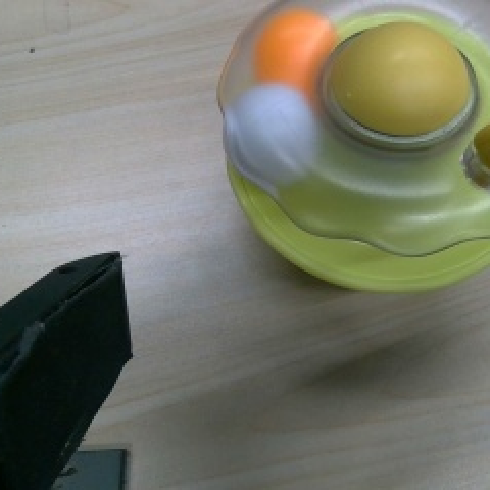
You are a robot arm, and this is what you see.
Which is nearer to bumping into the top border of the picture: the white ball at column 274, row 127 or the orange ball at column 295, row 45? the orange ball
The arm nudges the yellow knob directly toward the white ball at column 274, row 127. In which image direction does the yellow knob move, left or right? left
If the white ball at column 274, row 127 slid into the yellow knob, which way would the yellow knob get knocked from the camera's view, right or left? right
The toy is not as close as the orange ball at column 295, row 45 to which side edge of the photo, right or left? left
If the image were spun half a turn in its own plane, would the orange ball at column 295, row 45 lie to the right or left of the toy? right
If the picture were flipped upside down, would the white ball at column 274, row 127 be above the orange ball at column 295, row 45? yes
